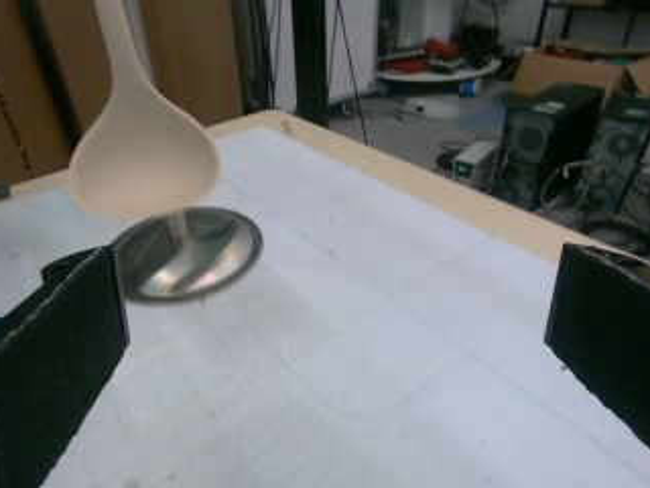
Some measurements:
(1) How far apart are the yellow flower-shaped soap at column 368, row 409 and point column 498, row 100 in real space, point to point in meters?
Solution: This image doesn't seem to have a yellow flower-shaped soap in it.
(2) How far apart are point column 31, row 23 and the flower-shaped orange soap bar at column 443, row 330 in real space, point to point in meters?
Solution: This image doesn't seem to have a flower-shaped orange soap bar in it.
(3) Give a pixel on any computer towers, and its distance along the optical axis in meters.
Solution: column 583, row 127, 1.70 metres
